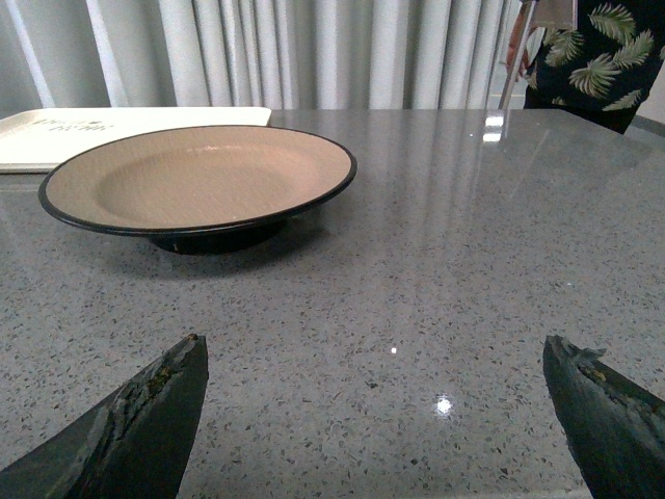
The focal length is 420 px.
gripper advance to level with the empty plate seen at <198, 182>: 27 centimeters.
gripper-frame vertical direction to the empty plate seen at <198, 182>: Down.
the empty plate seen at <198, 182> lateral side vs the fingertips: Left.
